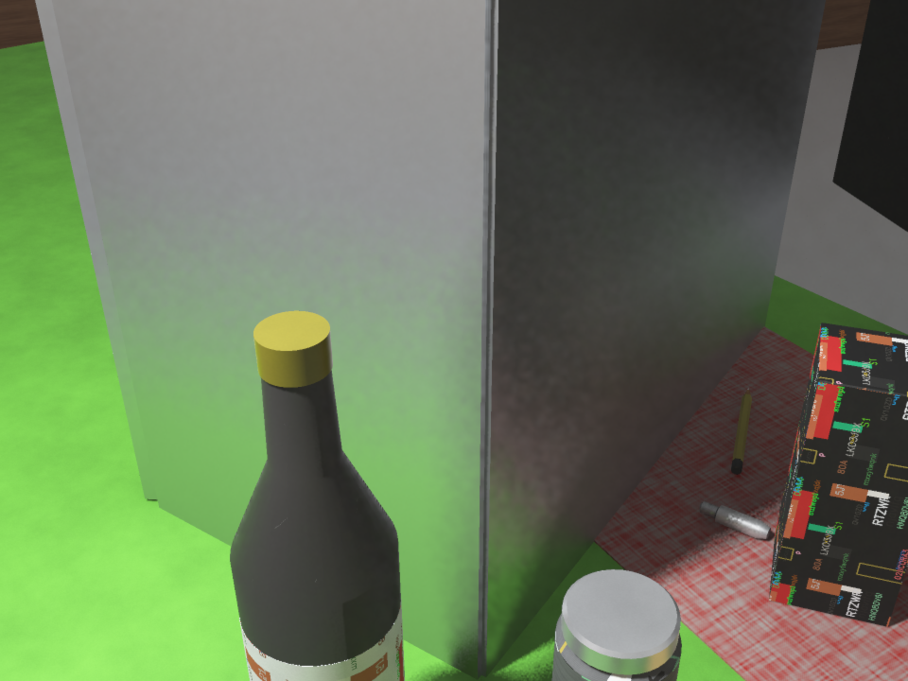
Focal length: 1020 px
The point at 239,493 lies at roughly sixty-nine centimetres from the camera.
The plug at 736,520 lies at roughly seventy-three centimetres from the camera.
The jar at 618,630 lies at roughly forty-eight centimetres from the camera.
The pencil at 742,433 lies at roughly eighty-two centimetres from the camera.
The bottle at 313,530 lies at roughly forty-two centimetres from the camera.
